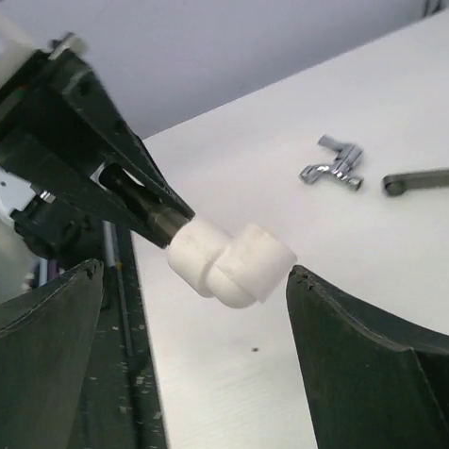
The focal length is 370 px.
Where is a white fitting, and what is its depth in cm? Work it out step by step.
Position in the image: (239, 269)
Opposite edges: (183, 226), (271, 291)
Size in the image = √((271 − 183)² + (291 − 226)²) = 109 px
Actual size ≈ 6.0 cm
Distance from the camera = focal length × actual size ÷ size in the image = 370 × 6.0 ÷ 109 = 20.4 cm
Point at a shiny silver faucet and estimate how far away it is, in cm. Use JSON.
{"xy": [347, 159], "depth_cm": 51.5}
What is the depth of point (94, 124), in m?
0.20
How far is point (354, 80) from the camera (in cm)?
64.1
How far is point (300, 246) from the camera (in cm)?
48.3
